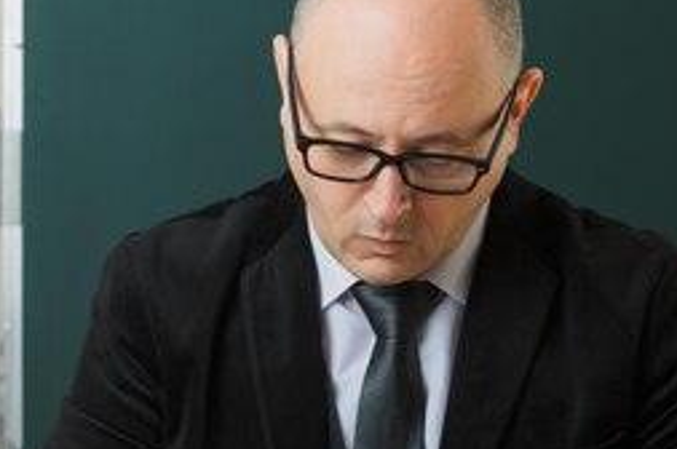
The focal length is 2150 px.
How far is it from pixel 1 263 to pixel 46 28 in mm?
378

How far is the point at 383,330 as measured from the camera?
2170mm

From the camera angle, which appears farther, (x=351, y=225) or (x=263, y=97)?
(x=263, y=97)

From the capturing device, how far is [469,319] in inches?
85.7

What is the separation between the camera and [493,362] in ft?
7.08

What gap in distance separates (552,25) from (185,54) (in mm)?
583

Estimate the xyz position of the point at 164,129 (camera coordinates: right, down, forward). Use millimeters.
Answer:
(-275, -150, 3398)

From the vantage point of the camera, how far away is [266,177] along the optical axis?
339 cm

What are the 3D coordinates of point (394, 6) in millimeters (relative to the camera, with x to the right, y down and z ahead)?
(53, -204, 2029)

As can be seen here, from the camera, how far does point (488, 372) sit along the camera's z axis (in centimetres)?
215

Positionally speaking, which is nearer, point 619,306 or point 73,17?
point 619,306

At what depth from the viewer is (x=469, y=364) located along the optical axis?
215 centimetres

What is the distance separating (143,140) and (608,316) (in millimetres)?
1343

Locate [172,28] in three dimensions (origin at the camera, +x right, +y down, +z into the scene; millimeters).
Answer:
(-262, -310, 3405)

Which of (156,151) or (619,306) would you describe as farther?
(156,151)

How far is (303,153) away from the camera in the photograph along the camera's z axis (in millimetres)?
2001

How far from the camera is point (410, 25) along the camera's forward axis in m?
2.01

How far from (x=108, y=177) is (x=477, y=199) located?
143 centimetres

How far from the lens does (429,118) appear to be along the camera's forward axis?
1.98m

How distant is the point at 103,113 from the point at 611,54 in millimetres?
811

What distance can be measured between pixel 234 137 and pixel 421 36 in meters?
1.41
